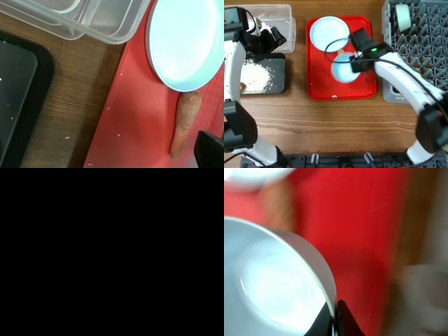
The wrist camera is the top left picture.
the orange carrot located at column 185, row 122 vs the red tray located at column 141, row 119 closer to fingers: The red tray
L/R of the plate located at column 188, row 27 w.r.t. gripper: Right
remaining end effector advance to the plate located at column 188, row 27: 0.253 meters
